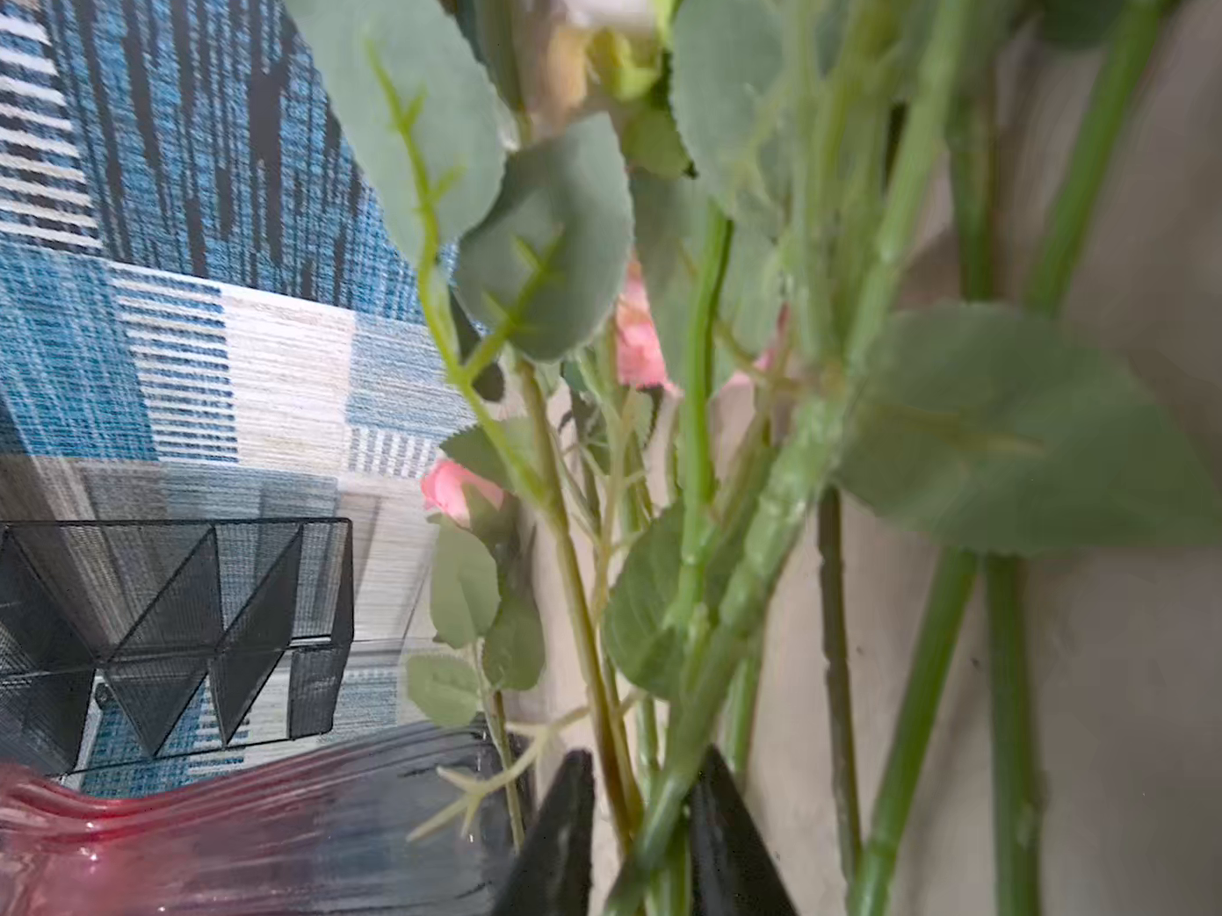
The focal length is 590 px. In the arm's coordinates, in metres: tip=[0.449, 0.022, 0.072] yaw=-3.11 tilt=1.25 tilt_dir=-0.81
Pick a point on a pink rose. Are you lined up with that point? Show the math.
Pink rose: at (448, 492)
Where the gripper would land if lowered vertically: (875, 758)
Offset right in the image ~ -0.260 m
Offset up in the image ~ 0.105 m
Image right, in the arm's axes = (cos(yaw), sin(yaw)) = (cos(-3.11), sin(-3.11)) = (-1.000, -0.032)
Image up, in the arm's axes = (-sin(yaw), cos(yaw)) = (0.032, -1.000)
Move = offset right * image right + offset up * image up = -0.260 * (-1.000, -0.032) + 0.105 * (0.032, -1.000) = (0.263, -0.097) m
Goal = tip + move = (0.449, 0.022) + (0.263, -0.097) = (0.712, -0.075) m
Length of the move = sqrt(0.263**2 + (-0.097)**2) = 0.280 m
Lined up (within 0.02 m)? 0.280 >= 0.02, so no
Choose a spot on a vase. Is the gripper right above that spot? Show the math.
Vase: at (260, 873)
Where the gripper would land if lowered vertically: (875, 758)
Offset right in the image ~ -0.226 m
Offset up in the image ~ -0.060 m
Image right, in the arm's axes = (cos(yaw), sin(yaw)) = (cos(-3.11), sin(-3.11)) = (-1.000, -0.032)
Image up, in the arm's axes = (-sin(yaw), cos(yaw)) = (0.032, -1.000)
Move = offset right * image right + offset up * image up = -0.226 * (-1.000, -0.032) + (-0.060) * (0.032, -1.000) = (0.224, 0.067) m
Goal = tip + move = (0.449, 0.022) + (0.224, 0.067) = (0.673, 0.089) m
Length of the move = sqrt(0.224**2 + 0.067**2) = 0.234 m
Lined up (within 0.02 m)? 0.234 >= 0.02, so no
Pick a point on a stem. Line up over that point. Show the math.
Stem: at (951, 587)
Where the gripper would land if lowered vertically: (875, 758)
Offset right in the image ~ 0.025 m
Offset up in the image ~ 0.028 m
Image right, in the arm's axes = (cos(yaw), sin(yaw)) = (cos(-3.11), sin(-3.11)) = (-1.000, -0.032)
Image up, in the arm's axes = (-sin(yaw), cos(yaw)) = (0.032, -1.000)
Move = offset right * image right + offset up * image up = 0.025 * (-1.000, -0.032) + 0.028 * (0.032, -1.000) = (-0.024, -0.029) m
Goal = tip + move = (0.449, 0.022) + (-0.024, -0.029) = (0.425, -0.007) m
Length of the move = sqrt((-0.024)**2 + (-0.029)**2) = 0.038 m
Lined up before the move (within 0.02 m)? 0.038 >= 0.02, so no
